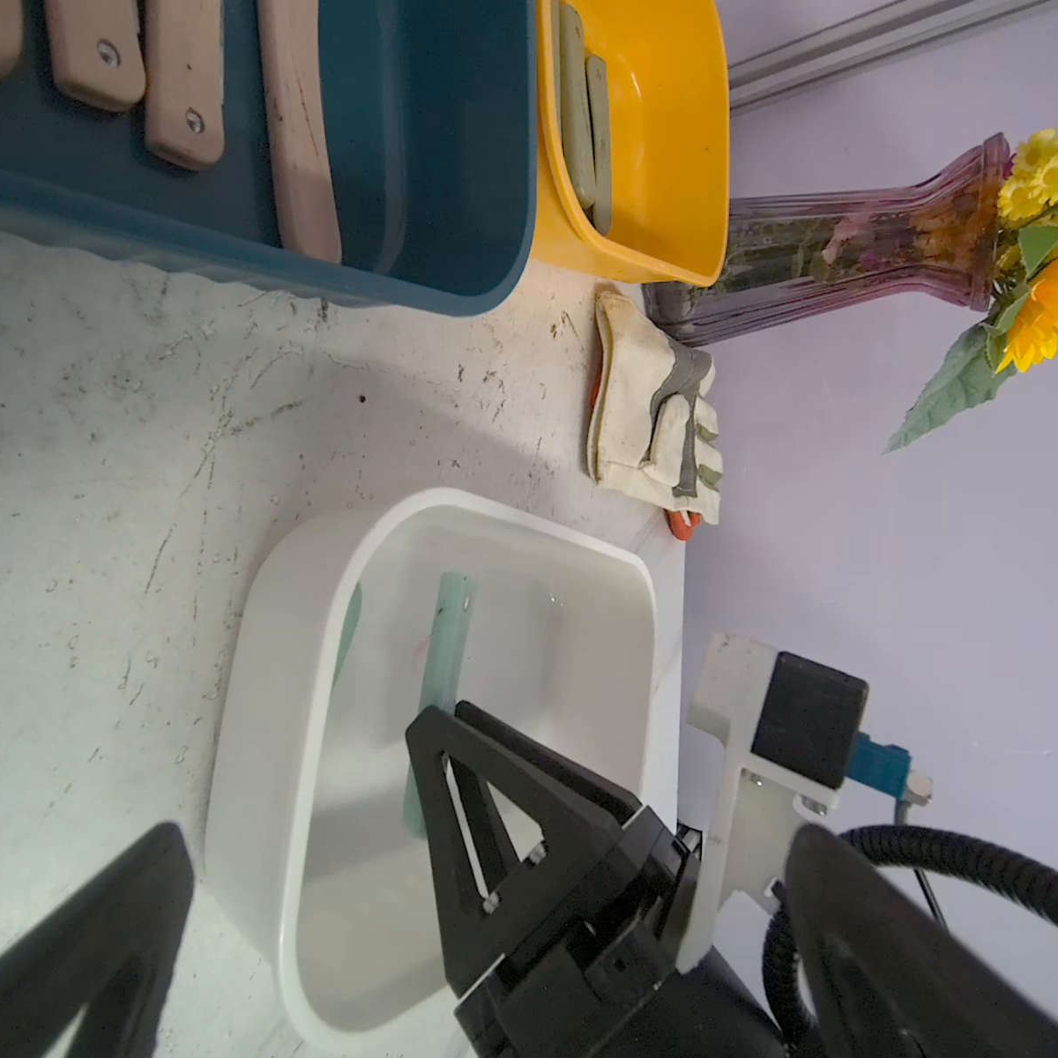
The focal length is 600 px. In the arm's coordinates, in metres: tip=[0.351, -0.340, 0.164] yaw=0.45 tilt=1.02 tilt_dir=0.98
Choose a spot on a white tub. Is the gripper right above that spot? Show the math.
White tub: at (301, 839)
Going straight down, the gripper lands at: (110, 695)
Offset right in the image: about 0.021 m
Offset up in the image: about -0.031 m
Image right, in the arm's axes = (cos(yaw), sin(yaw)) = (cos(0.45), sin(0.45)) = (0.900, 0.435)
Image up, in the arm's axes = (-sin(yaw), cos(yaw)) = (-0.435, 0.900)
Move = offset right * image right + offset up * image up = 0.021 * (0.900, 0.435) + (-0.031) * (-0.435, 0.900) = (0.032, -0.019) m
Goal = tip + move = (0.351, -0.340) + (0.032, -0.019) = (0.383, -0.359) m
Distance to move = sqrt(0.032^2 + (-0.019)^2) = 0.037 m
Lined up (within 0.02 m)? 0.037 >= 0.02, so no
